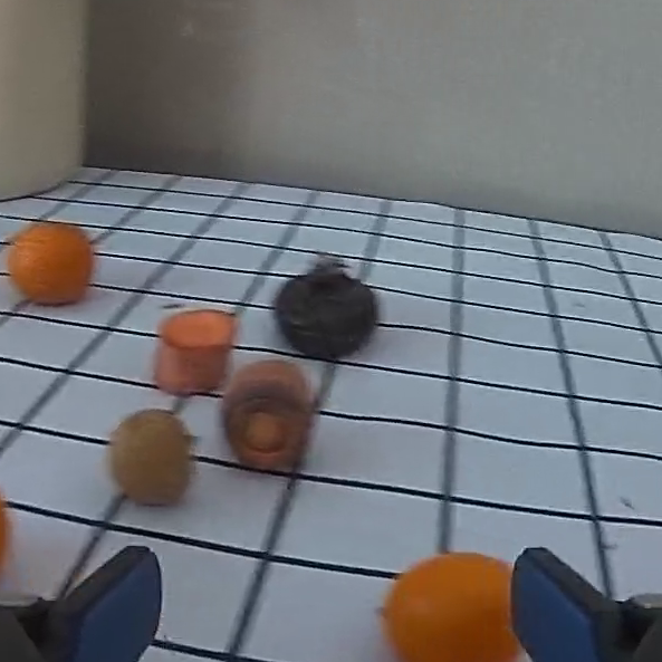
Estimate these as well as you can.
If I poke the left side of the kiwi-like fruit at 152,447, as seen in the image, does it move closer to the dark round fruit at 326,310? yes
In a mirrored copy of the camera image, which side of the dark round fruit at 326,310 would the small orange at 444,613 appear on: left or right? left
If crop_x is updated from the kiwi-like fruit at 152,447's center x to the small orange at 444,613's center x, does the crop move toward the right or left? right
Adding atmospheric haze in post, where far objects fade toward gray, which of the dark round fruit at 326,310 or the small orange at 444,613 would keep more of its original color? the small orange
